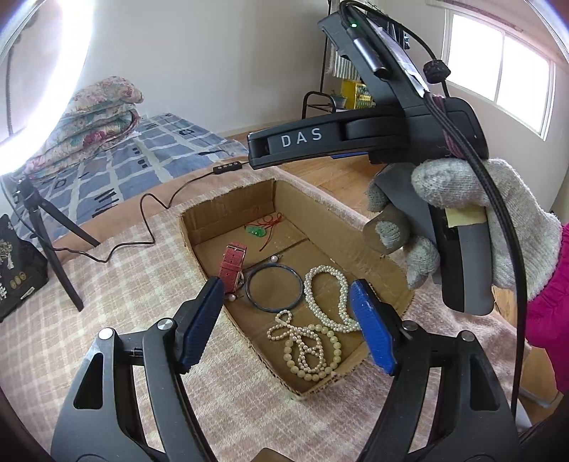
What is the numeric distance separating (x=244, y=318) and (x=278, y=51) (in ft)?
6.475

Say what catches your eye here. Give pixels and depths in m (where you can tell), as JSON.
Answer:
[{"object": "red watch strap", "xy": [232, 264], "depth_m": 0.216}, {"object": "checked blanket", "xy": [107, 291], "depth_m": 0.223}, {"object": "dark bangle", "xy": [275, 290]}, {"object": "cream bead bracelet", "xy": [310, 350]}, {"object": "open cardboard box", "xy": [331, 227], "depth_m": 0.290}, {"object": "white pearl necklace", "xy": [331, 295]}]

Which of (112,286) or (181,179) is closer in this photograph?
(112,286)

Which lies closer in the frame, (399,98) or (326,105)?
(399,98)

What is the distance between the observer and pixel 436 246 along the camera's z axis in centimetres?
10.4

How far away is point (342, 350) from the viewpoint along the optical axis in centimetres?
19.7

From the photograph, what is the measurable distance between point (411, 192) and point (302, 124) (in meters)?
0.069

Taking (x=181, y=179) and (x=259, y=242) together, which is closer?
(x=259, y=242)

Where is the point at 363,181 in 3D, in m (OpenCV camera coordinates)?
(0.450, -0.242, 1.186)

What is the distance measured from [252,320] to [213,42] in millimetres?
1681

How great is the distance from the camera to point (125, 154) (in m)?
0.632

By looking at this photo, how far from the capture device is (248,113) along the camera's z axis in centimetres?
165.5

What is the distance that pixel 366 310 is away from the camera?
88 mm

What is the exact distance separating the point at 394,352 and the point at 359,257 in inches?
8.36

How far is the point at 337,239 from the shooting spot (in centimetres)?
28.6

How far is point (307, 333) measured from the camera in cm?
20.3

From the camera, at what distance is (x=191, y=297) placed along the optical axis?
0.793 feet

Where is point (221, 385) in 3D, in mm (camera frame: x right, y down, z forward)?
(-63, 159, 166)
